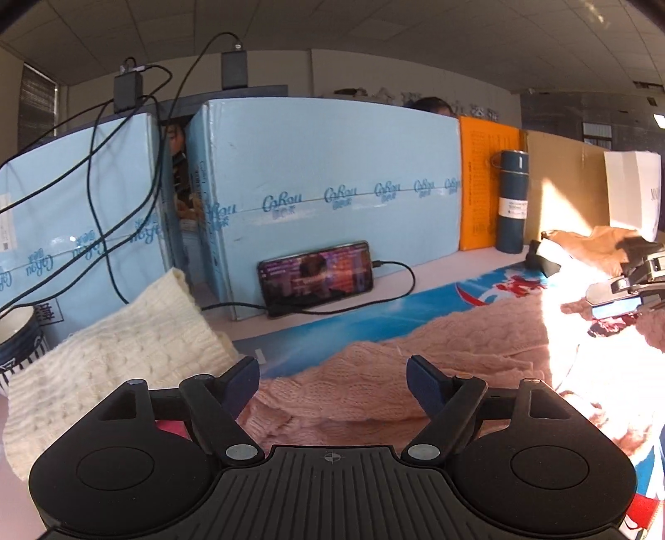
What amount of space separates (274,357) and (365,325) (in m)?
0.112

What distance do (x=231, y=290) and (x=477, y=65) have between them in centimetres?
504.4

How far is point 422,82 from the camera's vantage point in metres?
3.796

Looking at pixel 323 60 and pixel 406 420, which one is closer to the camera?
pixel 406 420

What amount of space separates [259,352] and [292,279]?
0.359ft

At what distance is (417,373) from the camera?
122 millimetres

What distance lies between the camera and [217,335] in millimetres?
223

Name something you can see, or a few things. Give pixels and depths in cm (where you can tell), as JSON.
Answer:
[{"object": "bowl", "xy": [16, 344]}, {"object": "phone", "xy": [315, 278], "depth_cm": 40.1}, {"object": "folded cream knit", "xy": [116, 357], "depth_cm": 19.6}, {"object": "pink cable-knit sweater", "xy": [374, 386]}, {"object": "printed anime mat", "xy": [374, 320], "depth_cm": 36.2}]

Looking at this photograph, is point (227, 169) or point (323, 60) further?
point (323, 60)

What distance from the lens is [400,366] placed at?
23.2 centimetres

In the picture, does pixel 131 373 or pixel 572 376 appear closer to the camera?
pixel 131 373

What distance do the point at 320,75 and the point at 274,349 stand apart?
4.164 meters

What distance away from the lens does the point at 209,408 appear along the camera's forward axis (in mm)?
78

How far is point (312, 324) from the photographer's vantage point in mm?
362

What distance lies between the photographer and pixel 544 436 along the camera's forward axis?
0.057 meters

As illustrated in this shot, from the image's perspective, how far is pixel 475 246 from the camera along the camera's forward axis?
0.616 metres

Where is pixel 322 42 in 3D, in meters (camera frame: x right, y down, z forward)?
(-0.141, -3.057, 3.021)

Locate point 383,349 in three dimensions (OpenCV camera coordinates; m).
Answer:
(0.041, 0.052, 0.252)
